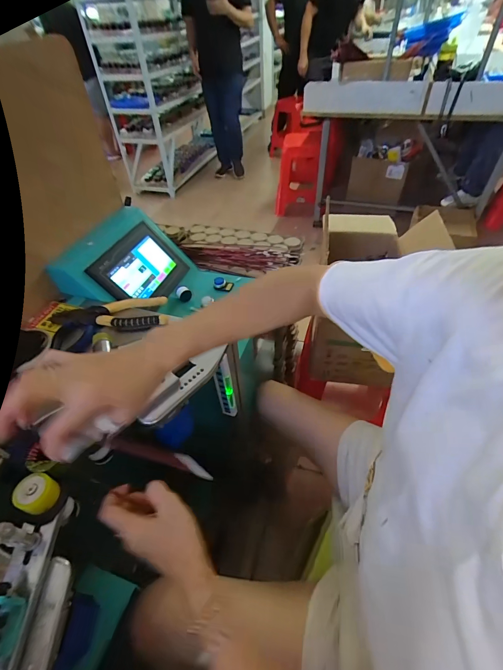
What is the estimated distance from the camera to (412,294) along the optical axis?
27.9cm

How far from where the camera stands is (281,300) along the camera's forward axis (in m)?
0.405

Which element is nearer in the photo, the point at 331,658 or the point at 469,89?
the point at 331,658

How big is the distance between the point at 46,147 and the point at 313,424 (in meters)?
0.742

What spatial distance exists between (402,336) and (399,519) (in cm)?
16.7

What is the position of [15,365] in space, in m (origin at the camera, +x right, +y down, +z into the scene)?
(-0.360, 0.047, 0.492)

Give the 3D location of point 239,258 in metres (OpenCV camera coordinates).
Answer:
(-0.032, -0.205, 0.866)

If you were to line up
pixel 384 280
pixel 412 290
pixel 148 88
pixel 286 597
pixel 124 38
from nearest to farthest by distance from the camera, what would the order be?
pixel 412 290 < pixel 384 280 < pixel 286 597 < pixel 124 38 < pixel 148 88

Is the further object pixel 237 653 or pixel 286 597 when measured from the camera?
pixel 286 597

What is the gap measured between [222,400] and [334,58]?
217.3 centimetres

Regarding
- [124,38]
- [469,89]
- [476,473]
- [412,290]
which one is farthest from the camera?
[124,38]

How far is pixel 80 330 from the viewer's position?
55.8 cm

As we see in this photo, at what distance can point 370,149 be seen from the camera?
2159 millimetres

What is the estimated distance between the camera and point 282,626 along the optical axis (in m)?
0.414

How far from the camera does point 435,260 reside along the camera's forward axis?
0.275 metres

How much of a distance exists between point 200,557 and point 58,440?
7.52 inches

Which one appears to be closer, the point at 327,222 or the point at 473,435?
the point at 473,435

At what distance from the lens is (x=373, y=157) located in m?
2.227

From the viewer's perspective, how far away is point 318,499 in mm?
1086

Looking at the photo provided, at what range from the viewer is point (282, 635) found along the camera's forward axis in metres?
0.399

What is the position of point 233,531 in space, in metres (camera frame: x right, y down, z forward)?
(-0.057, 0.617, 1.012)

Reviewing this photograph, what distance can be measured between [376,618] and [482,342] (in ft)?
0.858

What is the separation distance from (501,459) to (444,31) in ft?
9.124
